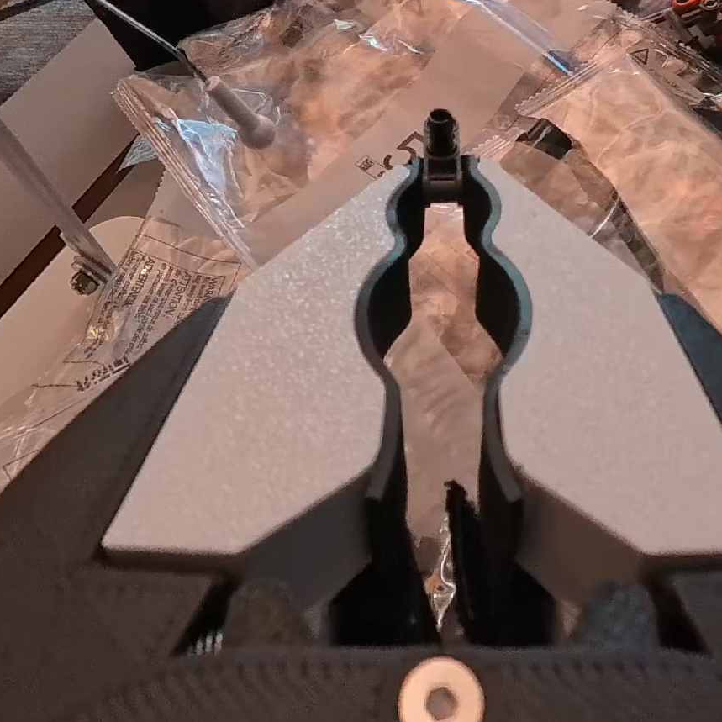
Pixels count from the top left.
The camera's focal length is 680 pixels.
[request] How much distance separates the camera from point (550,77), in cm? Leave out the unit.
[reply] 24.4
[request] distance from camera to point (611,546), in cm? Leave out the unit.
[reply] 6.6
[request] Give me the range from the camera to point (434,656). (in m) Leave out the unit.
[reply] 0.057
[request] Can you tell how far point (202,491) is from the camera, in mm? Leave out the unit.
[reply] 75
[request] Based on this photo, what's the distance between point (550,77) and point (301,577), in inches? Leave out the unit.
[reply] 9.1
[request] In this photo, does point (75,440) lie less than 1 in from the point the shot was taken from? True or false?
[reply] false
